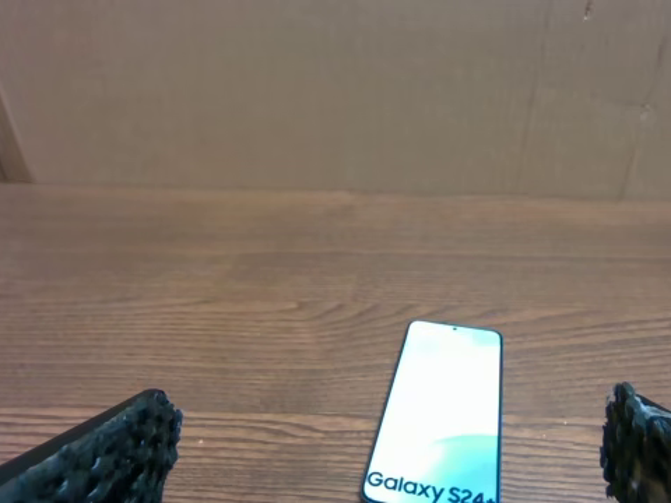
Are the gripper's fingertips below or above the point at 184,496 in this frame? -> In the frame, the gripper's fingertips are above the point at 184,496.
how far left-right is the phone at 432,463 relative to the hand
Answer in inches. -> Maybe 0.9 in right.
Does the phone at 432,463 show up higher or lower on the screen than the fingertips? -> The phone at 432,463 is lower in the camera image.
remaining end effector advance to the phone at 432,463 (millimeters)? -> Approx. 110 mm.
